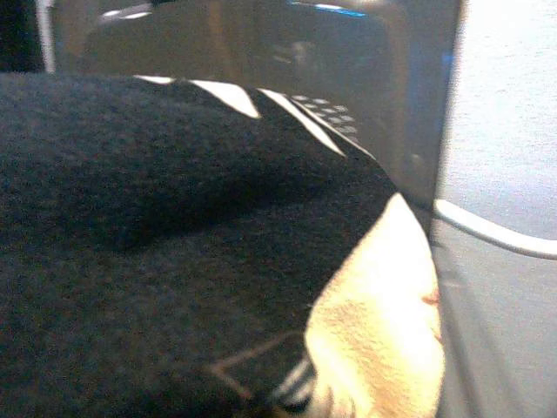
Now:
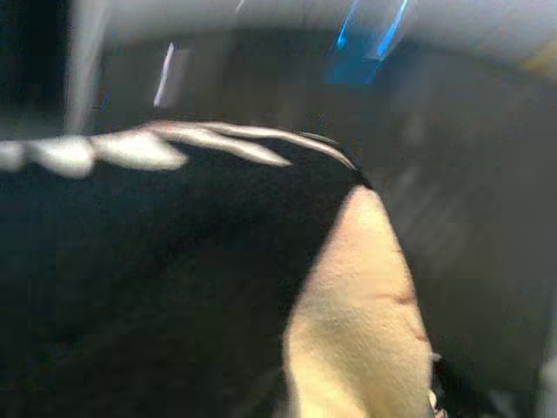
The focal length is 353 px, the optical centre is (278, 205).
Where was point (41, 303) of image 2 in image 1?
on the gripper
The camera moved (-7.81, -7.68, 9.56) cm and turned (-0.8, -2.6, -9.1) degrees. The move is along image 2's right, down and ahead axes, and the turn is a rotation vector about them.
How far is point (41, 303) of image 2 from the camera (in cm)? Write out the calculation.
Same point in image 1: it moves with the camera, so can't triangulate
Estimated depth ≈ 5.3 cm
